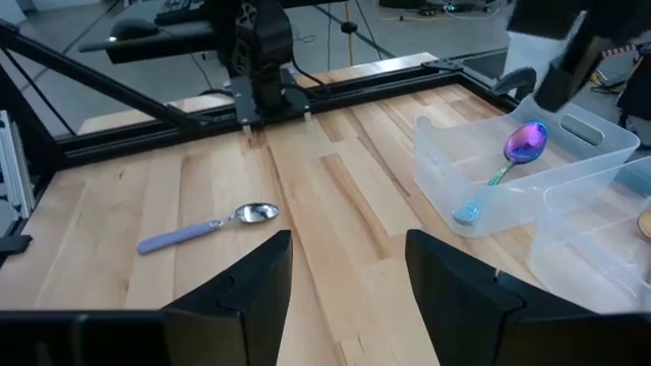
Which vertical rule-of-thirds line is the teal handle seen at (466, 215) farther from: left or right? -> left
If the gripper moves right in the camera's view, relative to the teal handle is it heading toward it or away from it? -> toward it
